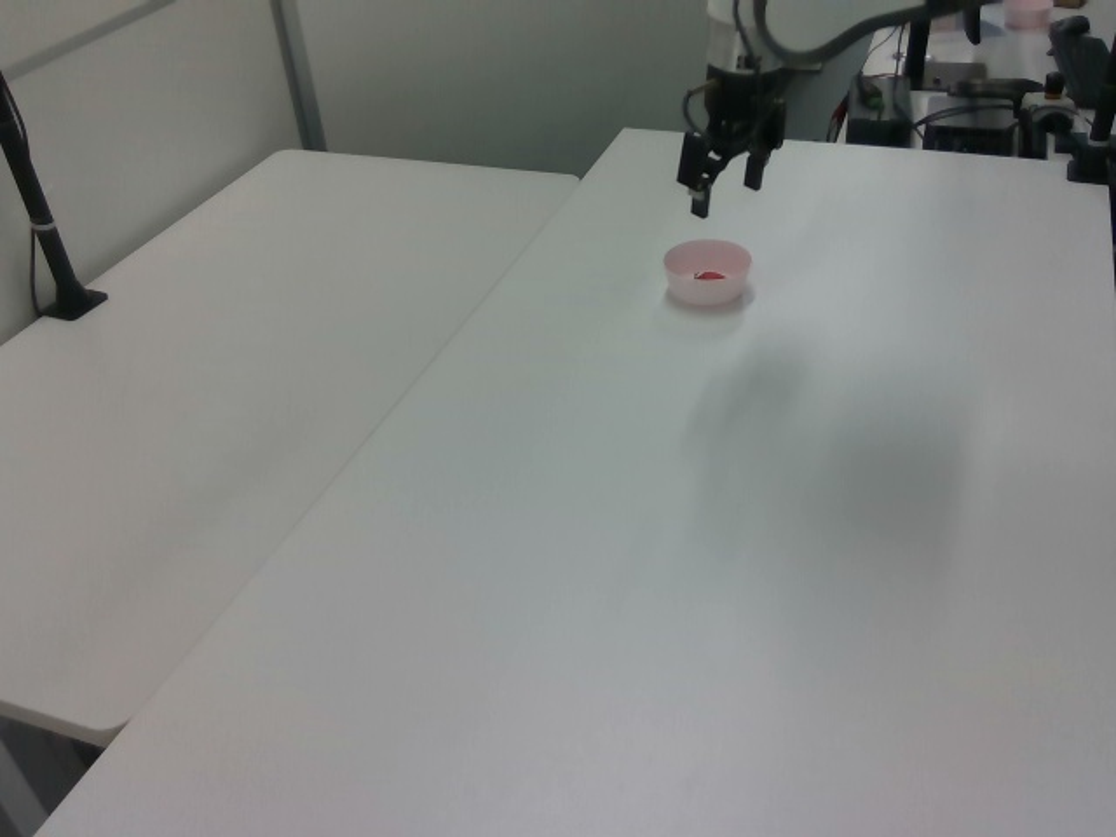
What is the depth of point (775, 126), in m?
1.203
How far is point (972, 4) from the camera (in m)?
0.883
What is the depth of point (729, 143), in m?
1.155
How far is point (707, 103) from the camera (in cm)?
114.0
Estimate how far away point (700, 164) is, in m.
1.141
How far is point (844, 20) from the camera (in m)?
0.921
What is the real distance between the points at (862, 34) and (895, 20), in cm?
3.1
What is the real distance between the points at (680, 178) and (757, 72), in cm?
13.9
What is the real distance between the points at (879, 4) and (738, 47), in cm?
18.7
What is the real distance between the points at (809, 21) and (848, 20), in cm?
3.2
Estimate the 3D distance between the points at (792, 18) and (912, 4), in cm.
10.0
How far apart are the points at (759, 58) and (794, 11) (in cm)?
14.5
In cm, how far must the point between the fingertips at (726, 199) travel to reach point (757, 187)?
4.4
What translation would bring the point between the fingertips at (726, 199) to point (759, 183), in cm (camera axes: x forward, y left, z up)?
0.9, -4.0, 2.0
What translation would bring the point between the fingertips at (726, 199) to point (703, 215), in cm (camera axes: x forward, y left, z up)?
-3.2, 3.1, -2.4
